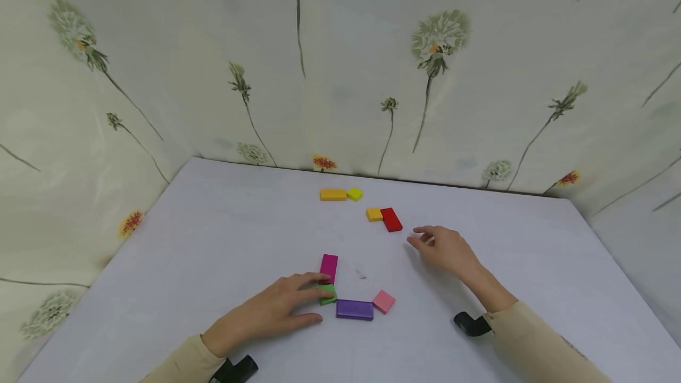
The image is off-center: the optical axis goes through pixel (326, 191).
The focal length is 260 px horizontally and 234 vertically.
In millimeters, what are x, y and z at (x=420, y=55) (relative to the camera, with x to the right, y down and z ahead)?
(156, -252, 439)

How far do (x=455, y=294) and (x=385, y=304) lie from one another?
129mm

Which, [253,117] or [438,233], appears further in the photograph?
[253,117]

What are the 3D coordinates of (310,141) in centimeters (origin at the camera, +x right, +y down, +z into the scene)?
(-3.8, -12.9, 60.3)

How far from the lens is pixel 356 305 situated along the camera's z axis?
45.1 centimetres

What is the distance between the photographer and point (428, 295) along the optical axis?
0.46 m

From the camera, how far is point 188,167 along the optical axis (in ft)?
2.21

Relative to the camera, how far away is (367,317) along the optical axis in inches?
17.17

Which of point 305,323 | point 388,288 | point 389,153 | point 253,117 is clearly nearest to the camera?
point 305,323

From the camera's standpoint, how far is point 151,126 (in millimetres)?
556

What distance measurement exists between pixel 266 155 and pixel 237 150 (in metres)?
0.08

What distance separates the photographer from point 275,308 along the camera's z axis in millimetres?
375

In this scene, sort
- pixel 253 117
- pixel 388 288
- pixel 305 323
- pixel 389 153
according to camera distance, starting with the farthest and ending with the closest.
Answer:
pixel 389 153 → pixel 253 117 → pixel 388 288 → pixel 305 323

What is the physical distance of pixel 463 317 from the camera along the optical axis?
424 mm

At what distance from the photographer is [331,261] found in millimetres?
502

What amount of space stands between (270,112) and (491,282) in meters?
0.52

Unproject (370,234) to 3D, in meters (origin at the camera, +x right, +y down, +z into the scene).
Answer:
(0.095, 0.103, 0.570)

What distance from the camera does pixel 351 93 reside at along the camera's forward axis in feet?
1.66

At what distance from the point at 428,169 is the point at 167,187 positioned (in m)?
0.62

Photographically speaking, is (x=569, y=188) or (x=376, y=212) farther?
(x=569, y=188)

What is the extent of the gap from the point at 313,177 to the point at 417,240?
0.30 meters

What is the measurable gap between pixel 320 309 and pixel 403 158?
397 mm

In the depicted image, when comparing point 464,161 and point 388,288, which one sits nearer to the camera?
point 388,288
